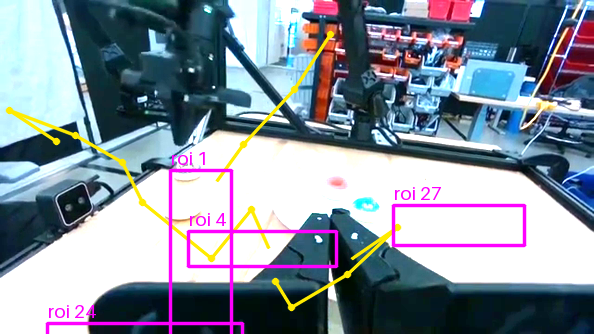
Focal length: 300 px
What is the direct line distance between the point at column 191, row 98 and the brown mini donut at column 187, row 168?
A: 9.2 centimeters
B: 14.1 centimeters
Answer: B
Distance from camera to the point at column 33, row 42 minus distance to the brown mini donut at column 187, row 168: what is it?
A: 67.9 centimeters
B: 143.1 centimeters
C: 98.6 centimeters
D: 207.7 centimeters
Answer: B
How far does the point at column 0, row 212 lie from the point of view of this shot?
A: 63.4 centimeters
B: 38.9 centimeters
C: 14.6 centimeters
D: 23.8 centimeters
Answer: B
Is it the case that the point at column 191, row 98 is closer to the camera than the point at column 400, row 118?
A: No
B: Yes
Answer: B
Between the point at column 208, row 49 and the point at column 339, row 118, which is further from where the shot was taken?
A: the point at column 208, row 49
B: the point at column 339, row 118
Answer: B
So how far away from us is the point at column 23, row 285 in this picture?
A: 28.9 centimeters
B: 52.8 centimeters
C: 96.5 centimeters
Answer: A
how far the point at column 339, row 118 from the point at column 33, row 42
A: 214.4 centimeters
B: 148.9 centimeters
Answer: A
